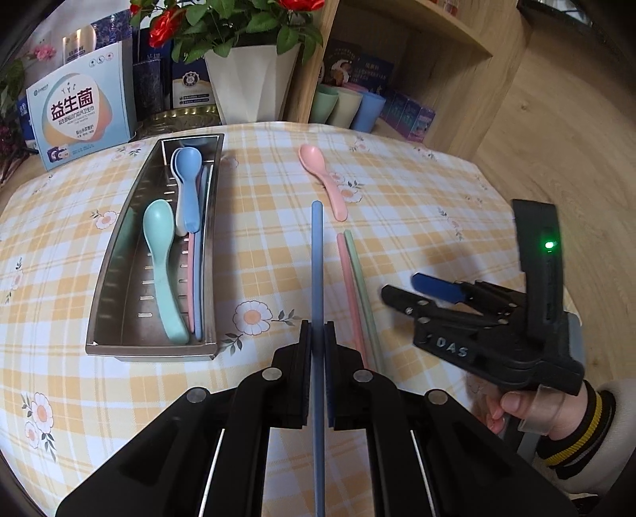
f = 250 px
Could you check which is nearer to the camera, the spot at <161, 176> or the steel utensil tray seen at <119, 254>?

the steel utensil tray seen at <119, 254>

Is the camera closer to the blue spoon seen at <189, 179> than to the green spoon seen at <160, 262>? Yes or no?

no

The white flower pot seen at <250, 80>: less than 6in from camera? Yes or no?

no

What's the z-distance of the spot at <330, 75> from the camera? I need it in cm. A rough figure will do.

49cm

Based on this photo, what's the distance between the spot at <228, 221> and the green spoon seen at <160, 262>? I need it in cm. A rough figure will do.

9cm

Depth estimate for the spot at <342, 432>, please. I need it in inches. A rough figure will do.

6in

